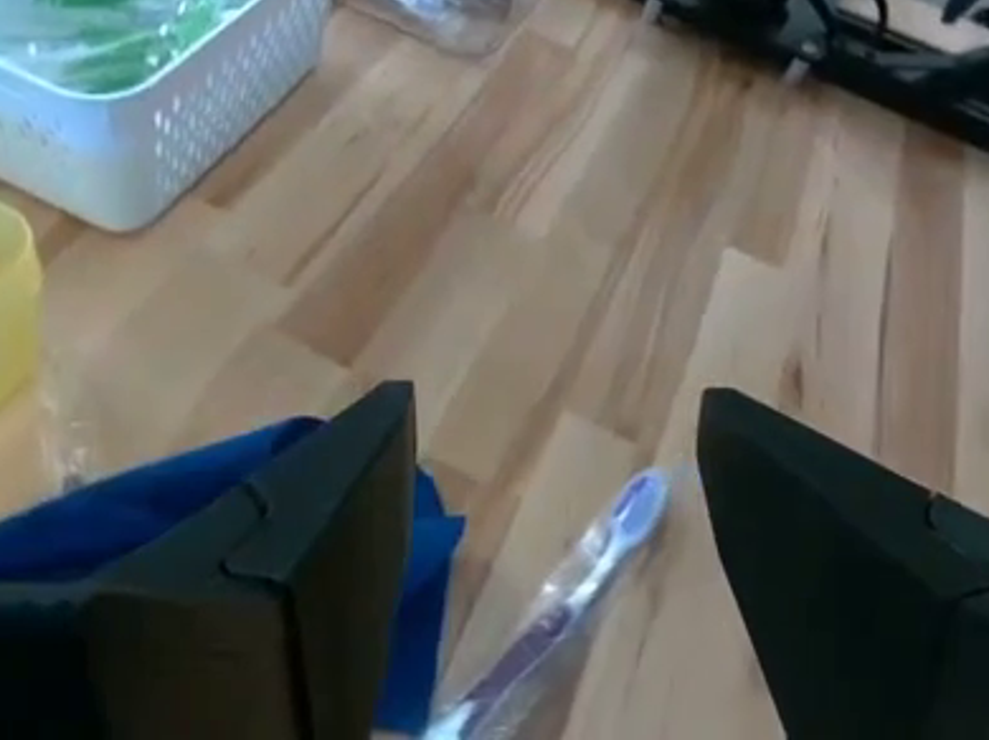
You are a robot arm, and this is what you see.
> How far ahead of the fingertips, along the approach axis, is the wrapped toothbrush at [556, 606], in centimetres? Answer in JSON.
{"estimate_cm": 14.2}
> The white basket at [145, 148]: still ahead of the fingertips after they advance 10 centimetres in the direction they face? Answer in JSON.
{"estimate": true}
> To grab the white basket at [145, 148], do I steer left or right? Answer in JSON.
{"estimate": "left"}
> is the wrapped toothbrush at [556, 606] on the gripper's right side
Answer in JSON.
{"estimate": true}
